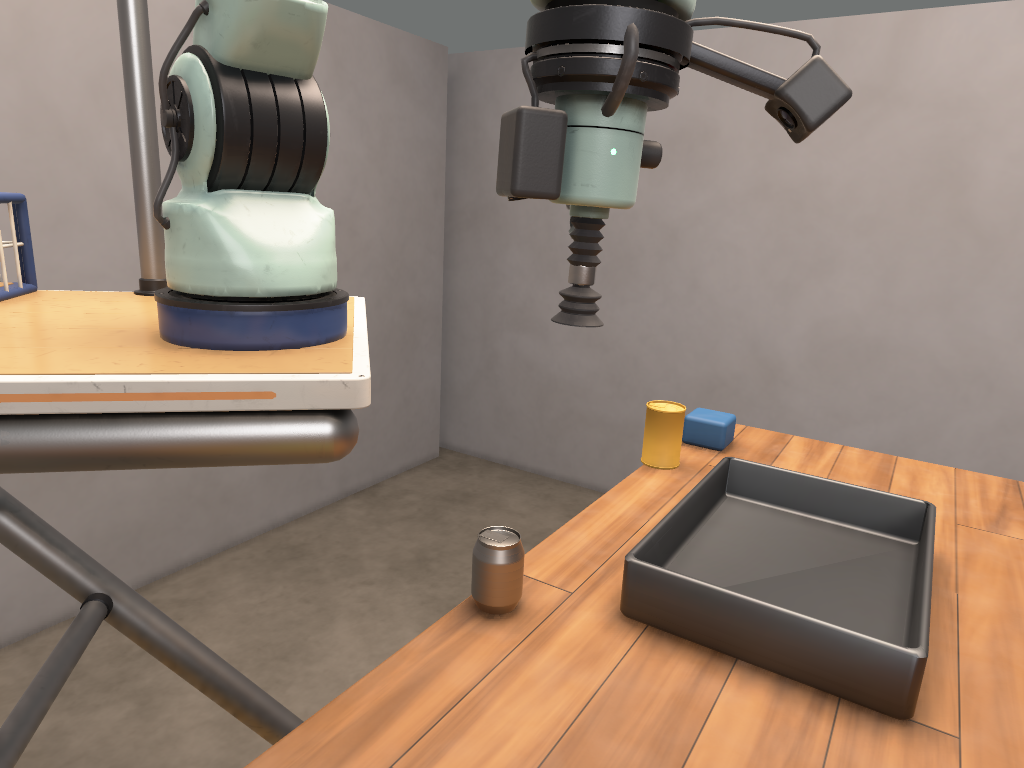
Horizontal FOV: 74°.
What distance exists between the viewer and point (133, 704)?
149.0cm

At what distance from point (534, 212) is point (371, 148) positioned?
2.204 ft

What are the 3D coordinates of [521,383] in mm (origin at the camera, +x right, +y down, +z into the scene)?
(40, -2, 2860)

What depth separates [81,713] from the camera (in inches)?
57.37

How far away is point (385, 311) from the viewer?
8.502 feet

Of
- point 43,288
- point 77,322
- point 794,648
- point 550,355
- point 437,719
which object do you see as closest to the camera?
point 437,719

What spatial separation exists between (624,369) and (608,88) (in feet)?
7.747

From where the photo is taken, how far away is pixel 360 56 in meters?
2.270

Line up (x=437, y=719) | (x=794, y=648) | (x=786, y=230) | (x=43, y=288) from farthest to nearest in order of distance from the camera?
(x=786, y=230)
(x=43, y=288)
(x=794, y=648)
(x=437, y=719)

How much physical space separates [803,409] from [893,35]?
3.753 feet

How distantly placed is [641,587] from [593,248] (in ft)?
1.300

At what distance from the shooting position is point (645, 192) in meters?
2.418

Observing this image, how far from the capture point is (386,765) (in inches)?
17.54

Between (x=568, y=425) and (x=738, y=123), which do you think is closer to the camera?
(x=738, y=123)

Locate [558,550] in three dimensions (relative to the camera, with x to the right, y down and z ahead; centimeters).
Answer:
(5.1, 18.3, 73.9)

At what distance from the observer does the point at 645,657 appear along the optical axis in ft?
1.862

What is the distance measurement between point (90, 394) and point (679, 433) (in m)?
0.746

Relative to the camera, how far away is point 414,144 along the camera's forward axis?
8.416ft

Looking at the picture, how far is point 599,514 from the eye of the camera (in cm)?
83.3

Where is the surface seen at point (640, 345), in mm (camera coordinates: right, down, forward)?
(484, -145, 2538)

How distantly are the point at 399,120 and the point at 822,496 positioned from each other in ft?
7.022

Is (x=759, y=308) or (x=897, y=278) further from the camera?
(x=759, y=308)

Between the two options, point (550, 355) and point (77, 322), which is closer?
point (77, 322)
